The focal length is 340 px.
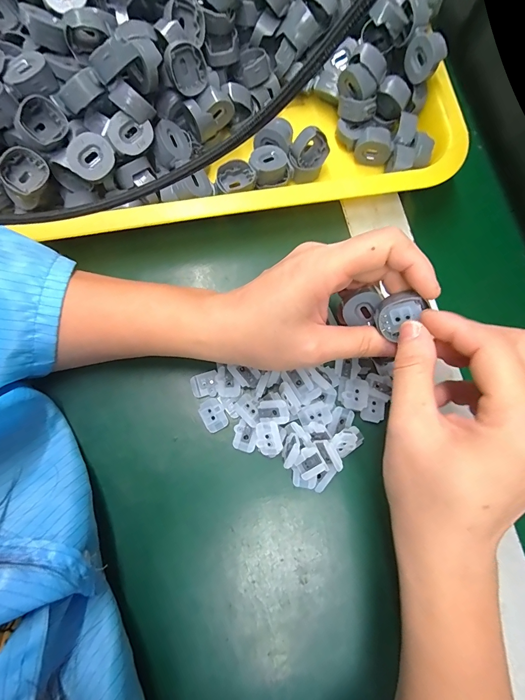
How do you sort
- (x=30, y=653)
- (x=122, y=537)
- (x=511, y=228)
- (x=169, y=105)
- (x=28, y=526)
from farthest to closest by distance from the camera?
(x=511, y=228) → (x=169, y=105) → (x=122, y=537) → (x=28, y=526) → (x=30, y=653)

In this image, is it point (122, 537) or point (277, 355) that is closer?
point (277, 355)

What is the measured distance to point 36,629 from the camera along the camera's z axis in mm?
150

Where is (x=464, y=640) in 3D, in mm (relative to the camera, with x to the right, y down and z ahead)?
(86, 124, 145)

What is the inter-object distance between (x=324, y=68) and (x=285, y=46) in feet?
0.12

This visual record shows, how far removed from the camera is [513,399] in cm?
13.4

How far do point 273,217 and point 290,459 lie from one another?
18.3 cm

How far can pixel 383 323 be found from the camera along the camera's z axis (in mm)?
191

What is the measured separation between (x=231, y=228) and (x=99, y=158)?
0.326 ft

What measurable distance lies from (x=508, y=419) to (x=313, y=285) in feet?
0.33

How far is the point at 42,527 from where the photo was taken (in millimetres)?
174

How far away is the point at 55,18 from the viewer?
0.721 ft

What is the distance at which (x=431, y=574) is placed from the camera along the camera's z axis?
0.15 metres

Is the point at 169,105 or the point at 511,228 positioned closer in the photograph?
the point at 169,105

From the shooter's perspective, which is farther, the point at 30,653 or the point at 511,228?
the point at 511,228

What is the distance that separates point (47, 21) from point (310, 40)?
7.21 inches

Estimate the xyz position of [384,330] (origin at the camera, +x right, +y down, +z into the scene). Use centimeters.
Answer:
(7.0, -1.1, 19.3)

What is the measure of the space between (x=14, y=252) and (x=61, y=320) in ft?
0.17

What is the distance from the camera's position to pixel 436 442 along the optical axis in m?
0.15

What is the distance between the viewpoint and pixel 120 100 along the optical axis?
21.7 centimetres

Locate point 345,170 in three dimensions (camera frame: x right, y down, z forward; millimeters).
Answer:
(71, -154, 292)

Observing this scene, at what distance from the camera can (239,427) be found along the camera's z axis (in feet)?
0.76

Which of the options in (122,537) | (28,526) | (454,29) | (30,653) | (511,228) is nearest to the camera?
(30,653)
